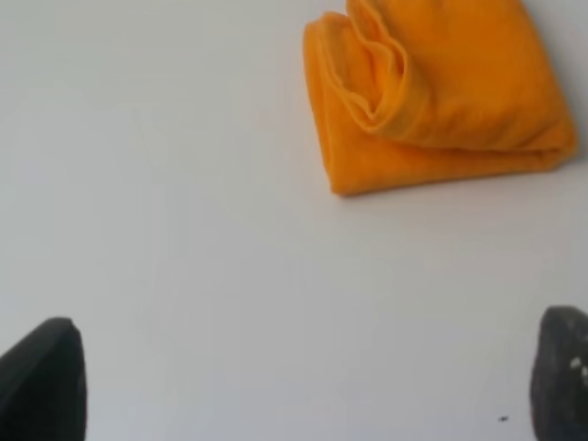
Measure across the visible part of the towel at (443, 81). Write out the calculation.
Actual size ≈ 18.5 cm
Opposite edges: (309, 98), (552, 68)
Apparent size = sqrt((552 - 309)^2 + (98 - 68)^2) = 245 px
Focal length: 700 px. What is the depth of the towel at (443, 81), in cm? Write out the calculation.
Distance = focal length * actual size / apparent size = 700 * 18.5 / 245 = 52.9 cm
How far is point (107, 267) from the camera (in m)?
0.51
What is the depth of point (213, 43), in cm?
61.2
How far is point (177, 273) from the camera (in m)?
0.50
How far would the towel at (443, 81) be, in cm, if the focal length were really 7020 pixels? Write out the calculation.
Distance = focal length * actual size / apparent size = 7020 * 18.5 / 245 = 530.1 cm
